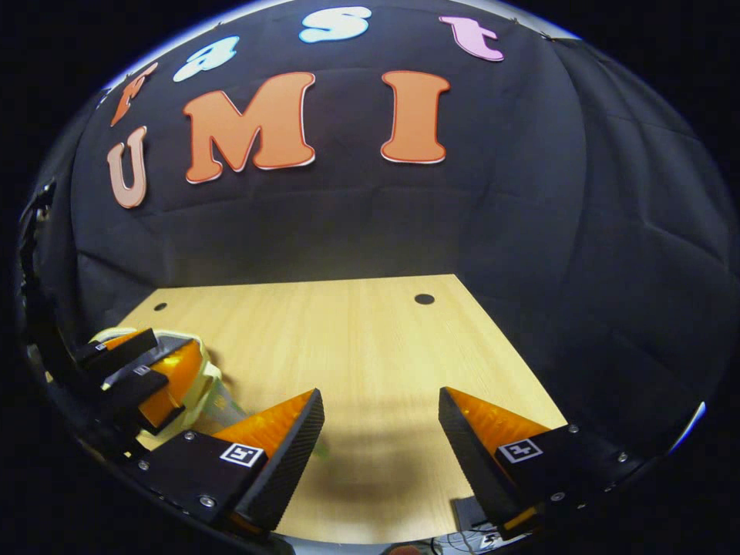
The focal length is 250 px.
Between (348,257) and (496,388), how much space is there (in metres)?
0.53

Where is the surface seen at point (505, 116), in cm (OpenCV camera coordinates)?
(37.1, -51.0, 46.8)

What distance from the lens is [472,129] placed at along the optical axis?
49.9 centimetres

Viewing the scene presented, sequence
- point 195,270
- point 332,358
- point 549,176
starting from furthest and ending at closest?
1. point 195,270
2. point 549,176
3. point 332,358

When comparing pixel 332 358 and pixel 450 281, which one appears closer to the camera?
pixel 332 358

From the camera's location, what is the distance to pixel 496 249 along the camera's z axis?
2.291ft

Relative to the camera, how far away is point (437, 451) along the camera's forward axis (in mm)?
249

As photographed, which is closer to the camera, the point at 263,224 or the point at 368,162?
the point at 368,162

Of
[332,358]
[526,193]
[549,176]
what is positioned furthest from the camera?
[526,193]

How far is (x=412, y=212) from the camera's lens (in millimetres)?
631

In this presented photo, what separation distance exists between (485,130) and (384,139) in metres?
0.28

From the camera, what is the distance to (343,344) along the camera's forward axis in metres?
0.48

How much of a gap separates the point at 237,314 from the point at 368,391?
0.42 meters

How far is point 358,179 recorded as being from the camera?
575 millimetres

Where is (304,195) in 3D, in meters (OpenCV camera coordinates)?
(-0.167, -0.237, 0.585)

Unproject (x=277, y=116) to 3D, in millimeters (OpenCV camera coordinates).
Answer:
(-226, -451, 453)

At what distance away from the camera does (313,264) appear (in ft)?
2.30

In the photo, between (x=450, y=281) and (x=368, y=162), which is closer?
(x=368, y=162)

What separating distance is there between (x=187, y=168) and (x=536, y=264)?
1054 millimetres

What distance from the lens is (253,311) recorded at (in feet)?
1.94

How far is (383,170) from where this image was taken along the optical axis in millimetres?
565

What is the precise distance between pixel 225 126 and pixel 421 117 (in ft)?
1.64

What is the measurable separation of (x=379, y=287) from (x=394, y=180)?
12.95 inches
